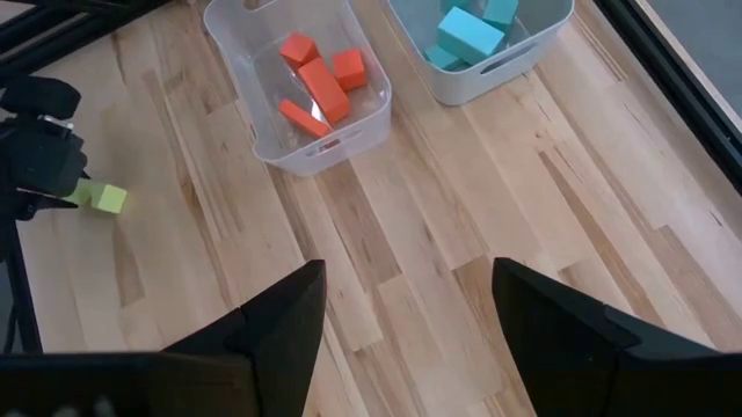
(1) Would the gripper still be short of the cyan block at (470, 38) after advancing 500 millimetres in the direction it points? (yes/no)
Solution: No.
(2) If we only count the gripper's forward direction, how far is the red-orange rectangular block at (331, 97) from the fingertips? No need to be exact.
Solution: 32 centimetres.
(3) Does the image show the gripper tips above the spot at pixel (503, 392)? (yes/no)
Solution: Yes.
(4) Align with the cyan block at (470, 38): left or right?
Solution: Right.
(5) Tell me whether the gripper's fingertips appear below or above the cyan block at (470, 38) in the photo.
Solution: Below.
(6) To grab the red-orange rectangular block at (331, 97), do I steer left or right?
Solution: Left.
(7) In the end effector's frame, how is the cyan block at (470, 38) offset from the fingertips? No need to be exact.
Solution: Right: 8 centimetres; up: 8 centimetres; forward: 31 centimetres.
